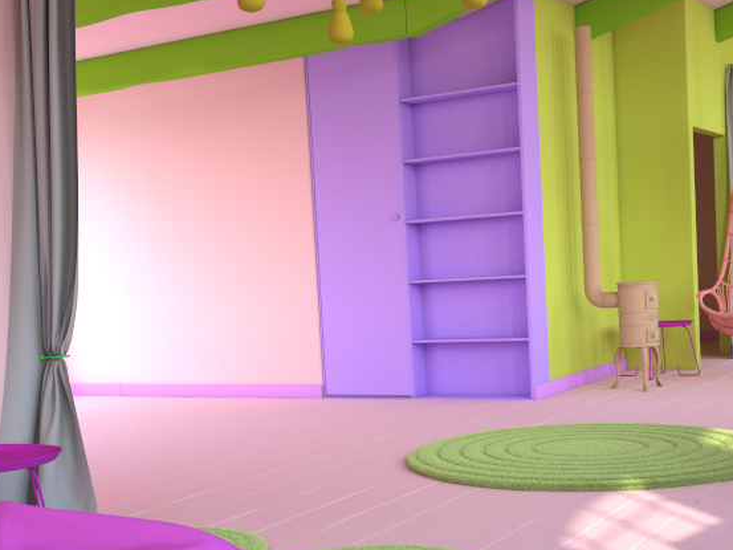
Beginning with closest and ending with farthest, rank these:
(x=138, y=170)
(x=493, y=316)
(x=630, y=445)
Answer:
1. (x=630, y=445)
2. (x=493, y=316)
3. (x=138, y=170)

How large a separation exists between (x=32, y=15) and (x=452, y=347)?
16.9ft

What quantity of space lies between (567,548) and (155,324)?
6.85 metres

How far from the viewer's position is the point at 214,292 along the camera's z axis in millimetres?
10256

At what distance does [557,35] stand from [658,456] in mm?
4597

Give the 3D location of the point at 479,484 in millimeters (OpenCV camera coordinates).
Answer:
(531, 989, 5547)

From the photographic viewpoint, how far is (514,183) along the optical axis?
29.9 feet

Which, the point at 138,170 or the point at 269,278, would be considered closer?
the point at 269,278

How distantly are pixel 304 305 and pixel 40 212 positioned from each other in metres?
4.89

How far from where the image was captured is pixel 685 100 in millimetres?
10441

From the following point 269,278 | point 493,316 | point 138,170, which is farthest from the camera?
point 138,170

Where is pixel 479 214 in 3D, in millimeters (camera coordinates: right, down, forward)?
(867, -466, 9268)

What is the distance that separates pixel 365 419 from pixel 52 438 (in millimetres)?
3562

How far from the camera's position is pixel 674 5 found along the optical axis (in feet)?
34.3

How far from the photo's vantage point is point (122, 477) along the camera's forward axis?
626 cm

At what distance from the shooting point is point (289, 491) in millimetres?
5657

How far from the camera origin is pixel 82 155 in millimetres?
10947

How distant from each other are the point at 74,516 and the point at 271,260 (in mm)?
7028

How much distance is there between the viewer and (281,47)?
888cm

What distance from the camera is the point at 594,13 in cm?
980

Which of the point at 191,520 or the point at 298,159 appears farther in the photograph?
the point at 298,159

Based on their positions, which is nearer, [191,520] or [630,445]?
[191,520]

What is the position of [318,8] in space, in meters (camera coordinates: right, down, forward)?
(-0.35, -1.90, 8.60)
